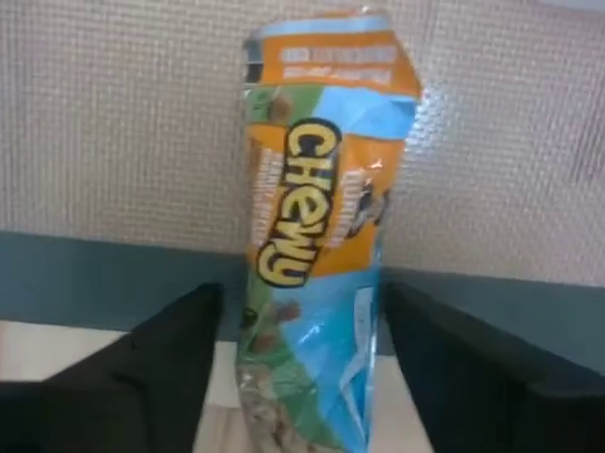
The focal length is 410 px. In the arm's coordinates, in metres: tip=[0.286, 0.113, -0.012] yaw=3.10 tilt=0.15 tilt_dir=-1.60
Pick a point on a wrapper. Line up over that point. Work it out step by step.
Wrapper: at (332, 93)
Where the gripper would land: (302, 298)
Gap right in the picture ≈ 0.003 m
Gap up in the picture ≈ 0.050 m
Picture right, in the arm's axes = (cos(yaw), sin(yaw)) = (cos(3.10), sin(3.10)) = (-0.999, 0.042)
Picture up, in the arm's axes = (-sin(yaw), cos(yaw)) = (-0.042, -0.999)
Move = gap right × picture right + gap up × picture up = 0.003 × (-0.999, 0.042) + 0.050 × (-0.042, -0.999) = (-0.005, -0.050) m
New position = tip + move = (0.286, 0.113) + (-0.005, -0.050) = (0.281, 0.063) m
Distance to move = √((-0.005)² + (-0.050)²) = 0.050 m
Lined up to begin with (within 0.02 m)? 0.050 ≥ 0.02, so no
